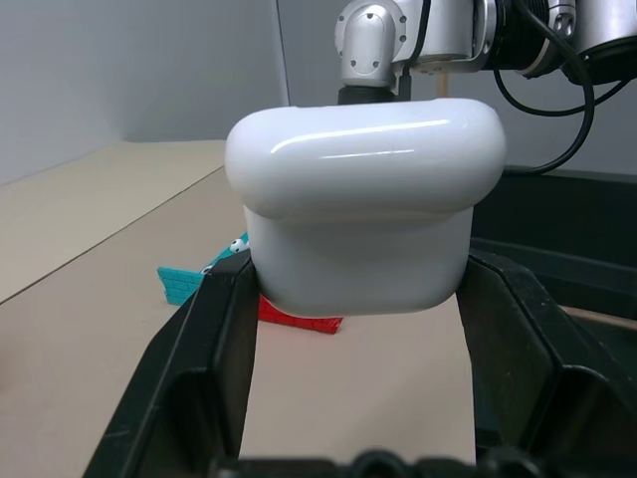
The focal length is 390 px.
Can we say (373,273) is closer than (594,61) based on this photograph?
Yes

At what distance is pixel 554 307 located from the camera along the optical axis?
6.8cm

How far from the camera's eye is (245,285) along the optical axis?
0.08m

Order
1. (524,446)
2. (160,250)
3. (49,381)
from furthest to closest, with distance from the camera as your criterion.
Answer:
(160,250) → (49,381) → (524,446)

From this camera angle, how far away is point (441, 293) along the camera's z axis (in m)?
0.09

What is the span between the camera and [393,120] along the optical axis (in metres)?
0.07

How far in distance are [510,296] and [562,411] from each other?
20 mm

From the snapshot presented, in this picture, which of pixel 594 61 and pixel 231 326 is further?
pixel 594 61

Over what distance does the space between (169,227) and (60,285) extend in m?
0.13

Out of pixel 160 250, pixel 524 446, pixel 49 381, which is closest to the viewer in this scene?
pixel 524 446

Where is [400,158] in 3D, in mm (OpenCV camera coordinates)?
(14, -14, 67)

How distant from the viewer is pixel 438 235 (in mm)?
82

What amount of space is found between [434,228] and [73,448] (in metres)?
0.22

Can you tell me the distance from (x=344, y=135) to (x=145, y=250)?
14.91 inches

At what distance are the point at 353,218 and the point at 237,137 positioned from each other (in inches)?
1.01

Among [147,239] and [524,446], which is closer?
[524,446]

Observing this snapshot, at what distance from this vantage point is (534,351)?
0.204ft

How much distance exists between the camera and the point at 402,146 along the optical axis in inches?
2.62

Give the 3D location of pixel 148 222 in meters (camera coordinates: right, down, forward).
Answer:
(-0.202, -0.022, 0.466)

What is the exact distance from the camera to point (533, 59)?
30.5cm

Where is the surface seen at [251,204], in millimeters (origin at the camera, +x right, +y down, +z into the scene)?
(-12, -7, 72)

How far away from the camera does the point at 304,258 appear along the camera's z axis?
0.279ft

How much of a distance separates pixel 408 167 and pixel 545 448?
5.3 centimetres
